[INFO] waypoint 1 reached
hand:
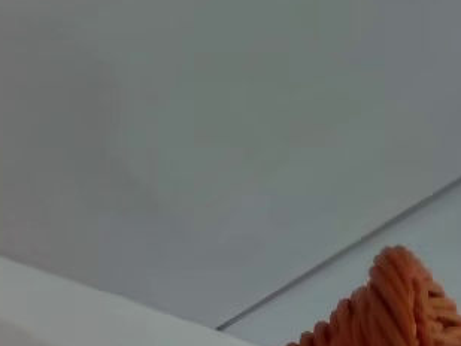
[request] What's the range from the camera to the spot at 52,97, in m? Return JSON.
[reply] {"result_m": 0.306}
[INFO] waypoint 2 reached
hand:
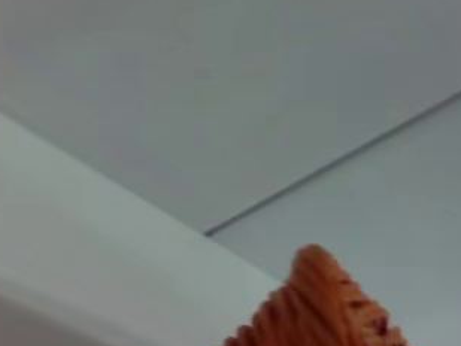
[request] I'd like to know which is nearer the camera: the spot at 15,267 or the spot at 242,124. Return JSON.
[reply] {"result": "spot at 15,267"}
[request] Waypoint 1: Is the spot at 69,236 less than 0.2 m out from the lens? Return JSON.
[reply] {"result": false}
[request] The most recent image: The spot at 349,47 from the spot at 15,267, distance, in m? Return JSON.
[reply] {"result_m": 0.164}
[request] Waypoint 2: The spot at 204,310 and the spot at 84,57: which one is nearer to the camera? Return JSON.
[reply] {"result": "spot at 84,57"}
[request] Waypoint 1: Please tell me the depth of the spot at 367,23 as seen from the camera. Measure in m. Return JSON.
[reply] {"result_m": 0.319}
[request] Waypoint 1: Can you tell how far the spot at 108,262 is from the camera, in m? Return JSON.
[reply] {"result_m": 0.399}
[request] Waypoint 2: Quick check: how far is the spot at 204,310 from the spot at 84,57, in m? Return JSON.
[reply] {"result_m": 0.145}
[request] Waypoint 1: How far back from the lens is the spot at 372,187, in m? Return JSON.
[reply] {"result_m": 0.405}
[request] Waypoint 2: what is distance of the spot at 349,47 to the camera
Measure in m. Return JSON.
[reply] {"result_m": 0.379}
